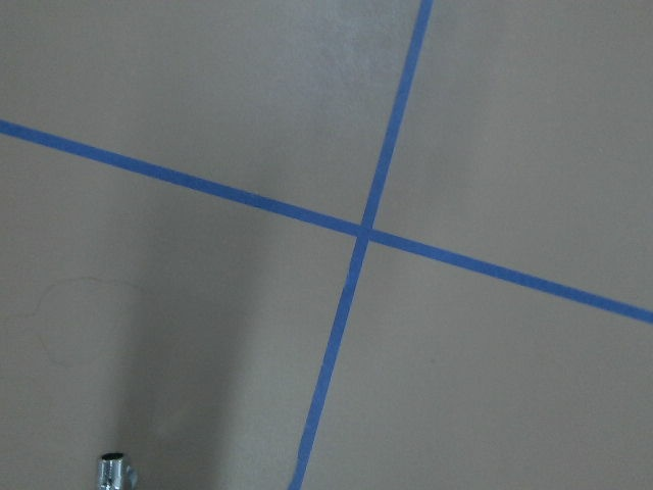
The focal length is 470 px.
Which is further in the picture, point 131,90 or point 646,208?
point 646,208

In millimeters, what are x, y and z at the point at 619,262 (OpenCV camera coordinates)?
(252, 17, 403)

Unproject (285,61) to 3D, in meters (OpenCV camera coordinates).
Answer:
(-0.034, -0.149, 0.385)

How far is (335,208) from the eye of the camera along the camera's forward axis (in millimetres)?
385

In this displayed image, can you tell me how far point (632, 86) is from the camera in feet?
1.346

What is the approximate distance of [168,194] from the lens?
0.374 m

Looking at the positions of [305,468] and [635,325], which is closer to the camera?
[305,468]

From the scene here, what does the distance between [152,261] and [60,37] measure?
192 mm

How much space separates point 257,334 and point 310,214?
105mm

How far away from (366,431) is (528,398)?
0.452ft

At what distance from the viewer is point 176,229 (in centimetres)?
37.3

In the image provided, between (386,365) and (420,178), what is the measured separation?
6.18 inches

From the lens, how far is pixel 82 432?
36.1 centimetres

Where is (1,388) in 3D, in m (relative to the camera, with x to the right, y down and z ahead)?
(-0.248, 0.111, 0.358)

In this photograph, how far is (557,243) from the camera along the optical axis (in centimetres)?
39.9

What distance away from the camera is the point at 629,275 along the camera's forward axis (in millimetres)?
403

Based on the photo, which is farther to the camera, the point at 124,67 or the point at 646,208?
the point at 646,208

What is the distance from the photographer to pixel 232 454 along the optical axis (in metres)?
0.370

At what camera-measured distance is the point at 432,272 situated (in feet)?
1.277

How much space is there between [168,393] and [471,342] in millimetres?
247

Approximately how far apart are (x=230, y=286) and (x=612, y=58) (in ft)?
1.255
